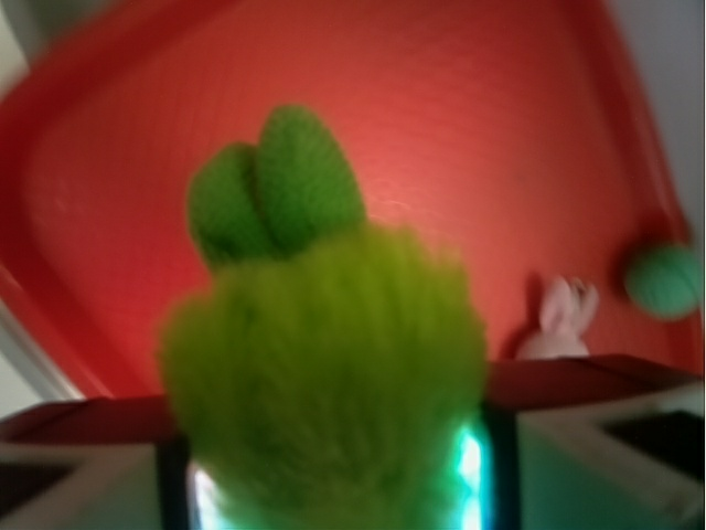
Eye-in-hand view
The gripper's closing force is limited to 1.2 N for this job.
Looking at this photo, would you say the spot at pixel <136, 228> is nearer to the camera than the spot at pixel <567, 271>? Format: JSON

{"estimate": true}

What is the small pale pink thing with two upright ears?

A toy bunny

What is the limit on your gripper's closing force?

1.2 N

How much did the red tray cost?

I can't tell its price from a photo.

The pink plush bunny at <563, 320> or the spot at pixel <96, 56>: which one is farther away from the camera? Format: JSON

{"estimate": "pink plush bunny at <563, 320>"}

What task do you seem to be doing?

Picking up or placing a fuzzy green object

